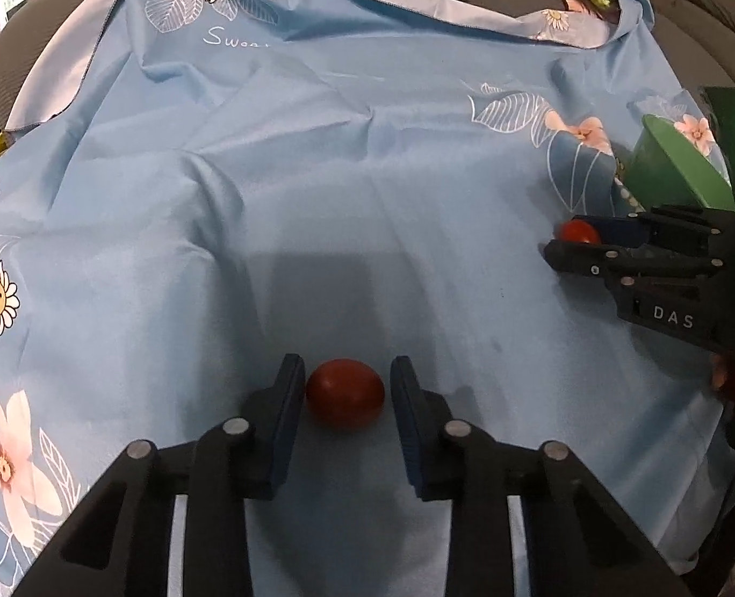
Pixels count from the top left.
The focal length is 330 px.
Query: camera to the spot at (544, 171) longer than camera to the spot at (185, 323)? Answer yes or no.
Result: Yes.
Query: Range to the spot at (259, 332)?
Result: 13.8 centimeters.
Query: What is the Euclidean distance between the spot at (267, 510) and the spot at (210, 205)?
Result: 13.9 centimeters.
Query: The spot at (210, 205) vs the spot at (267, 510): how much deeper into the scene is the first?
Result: 4.5 centimeters.
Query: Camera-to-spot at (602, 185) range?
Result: 19.3 centimeters.
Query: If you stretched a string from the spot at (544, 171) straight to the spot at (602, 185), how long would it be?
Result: 4.9 centimeters.
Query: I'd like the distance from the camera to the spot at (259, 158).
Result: 16.8 centimeters.
